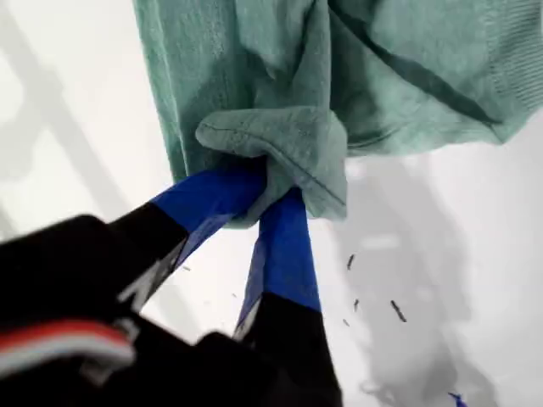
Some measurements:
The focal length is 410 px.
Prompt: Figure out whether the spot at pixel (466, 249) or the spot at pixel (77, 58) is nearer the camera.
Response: spot at pixel (466, 249)

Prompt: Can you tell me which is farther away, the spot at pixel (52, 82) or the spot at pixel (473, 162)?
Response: spot at pixel (52, 82)

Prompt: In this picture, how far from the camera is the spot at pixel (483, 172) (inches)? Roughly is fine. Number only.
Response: 7

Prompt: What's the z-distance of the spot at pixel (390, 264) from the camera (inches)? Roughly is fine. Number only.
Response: 9

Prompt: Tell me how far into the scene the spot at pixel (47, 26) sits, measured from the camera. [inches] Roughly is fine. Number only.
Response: 11

